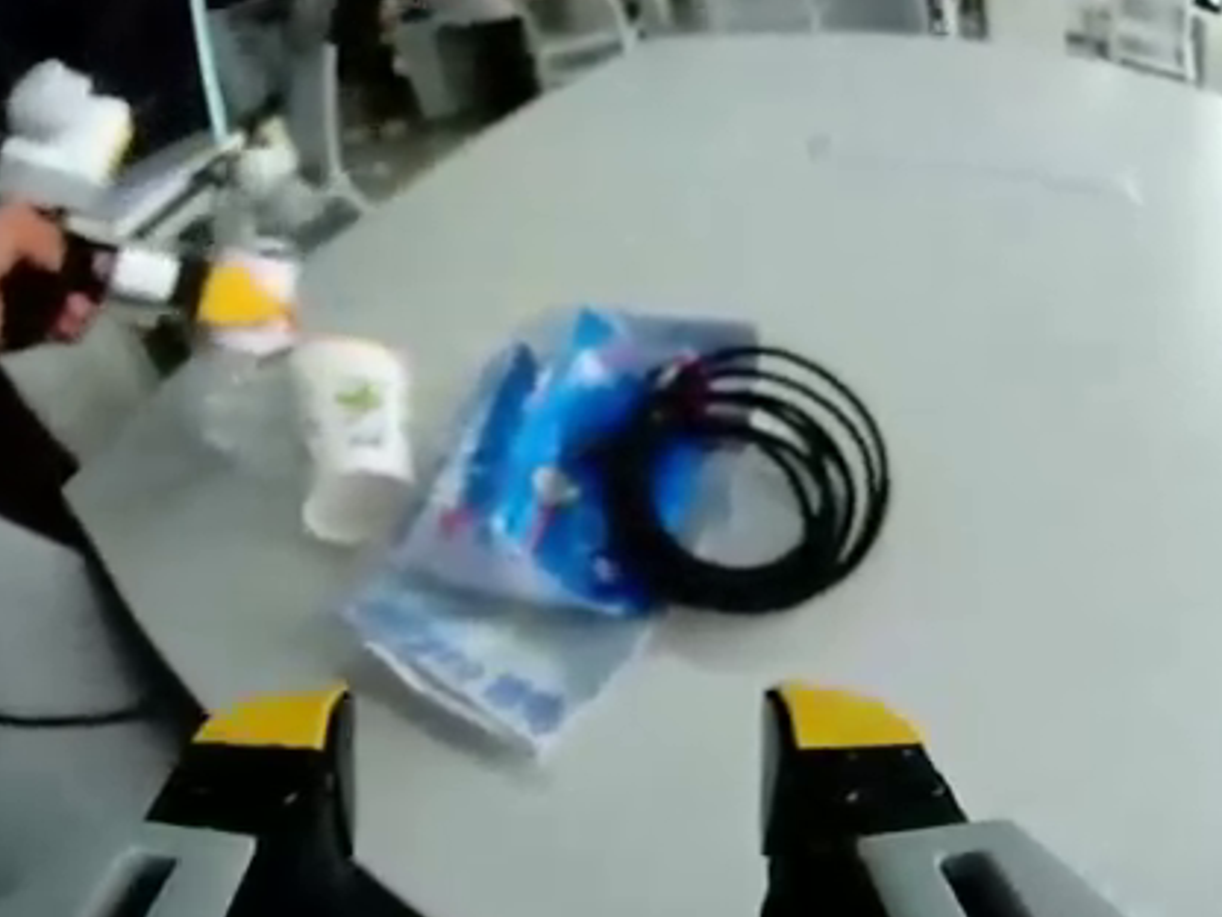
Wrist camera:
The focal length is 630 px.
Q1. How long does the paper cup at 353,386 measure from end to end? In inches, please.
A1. Estimated 3.8 inches.

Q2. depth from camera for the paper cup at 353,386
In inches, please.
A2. The paper cup at 353,386 sits about 11.0 inches away.

